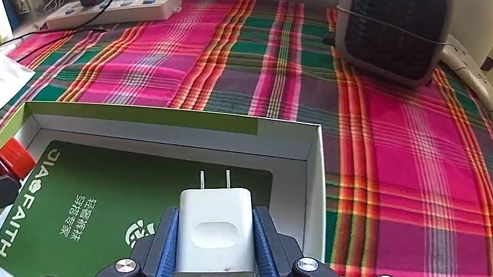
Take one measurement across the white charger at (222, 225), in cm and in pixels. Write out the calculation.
True size ≈ 3.2 cm
Edges: (178, 226), (252, 225)
Apparent size = √((252 - 178)² + (226 - 225)²) = 74 px
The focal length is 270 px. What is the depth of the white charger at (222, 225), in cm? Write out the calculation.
Depth = focal length × true size / apparent size = 270 × 3.2 / 74 = 11.7 cm
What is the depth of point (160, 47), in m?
0.297
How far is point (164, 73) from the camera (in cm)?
25.7
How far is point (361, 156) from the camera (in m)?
0.179
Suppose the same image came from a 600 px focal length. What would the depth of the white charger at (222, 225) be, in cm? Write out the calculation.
Depth = focal length × true size / apparent size = 600 × 3.2 / 74 = 25.9 cm
